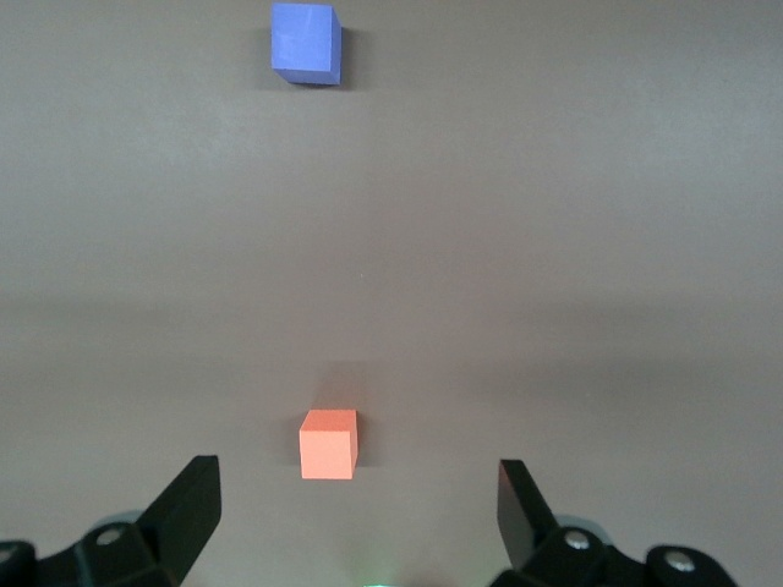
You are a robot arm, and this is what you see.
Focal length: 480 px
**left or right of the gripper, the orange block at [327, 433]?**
left

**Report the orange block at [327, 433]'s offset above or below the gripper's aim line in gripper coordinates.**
down 147 mm

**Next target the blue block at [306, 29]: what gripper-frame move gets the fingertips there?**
left 72 mm, up 283 mm, forward 331 mm

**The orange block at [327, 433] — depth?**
roughly 556 mm

